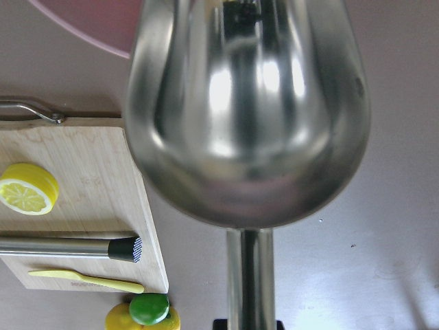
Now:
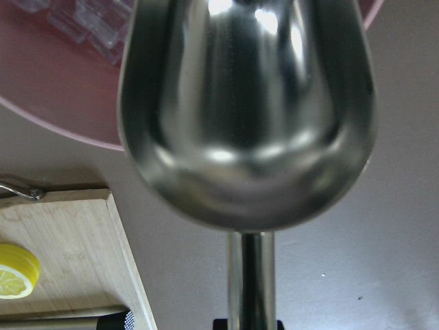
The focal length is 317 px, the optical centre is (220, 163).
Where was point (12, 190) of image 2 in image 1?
[35, 112]
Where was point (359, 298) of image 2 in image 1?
[351, 246]
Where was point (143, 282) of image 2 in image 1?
[152, 213]
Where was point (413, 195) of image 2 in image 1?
[417, 150]
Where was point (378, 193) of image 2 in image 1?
[383, 145]
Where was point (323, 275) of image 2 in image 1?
[320, 220]
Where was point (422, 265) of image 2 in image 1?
[416, 219]
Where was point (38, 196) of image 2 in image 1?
[59, 120]
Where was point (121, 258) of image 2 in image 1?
[134, 186]
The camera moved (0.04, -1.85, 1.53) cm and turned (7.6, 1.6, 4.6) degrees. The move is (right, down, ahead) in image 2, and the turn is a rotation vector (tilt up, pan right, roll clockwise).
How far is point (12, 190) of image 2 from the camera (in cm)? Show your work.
Same point in image 1: (35, 112)
Lens distortion: small
Without the rotation = (35, 112) rotated by (-7.6, -1.6, -4.6) degrees = (23, 169)
Disparity in y = 169 − 190 = -21 px
Pixels from centre = 169 − 163 = 6 px
Depth = (focal length × move down − pixels from centre × move ahead) ÷ disparity = (317 × (-1.85) − 6 × 1.53) ÷ (-21) = (-586.45 − 9.18) ÷ (-21) = -595.63 ÷ (-21) = 28.4 cm
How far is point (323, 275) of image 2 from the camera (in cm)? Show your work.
Same point in image 1: (320, 220)
Lens distortion: small
Without the rotation = (320, 220) rotated by (-7.6, -1.6, -4.6) degrees = (319, 256)
Disparity in y = 256 − 275 = -19 px
Pixels from centre = 256 − 163 = 93 px
Depth = (focal length × move down − pixels from centre × move ahead) ÷ disparity = (317 × (-1.85) − 93 × 1.53) ÷ (-19) = (-586.45 − 142.29) ÷ (-19) = -728.74 ÷ (-19) = 38.4 cm
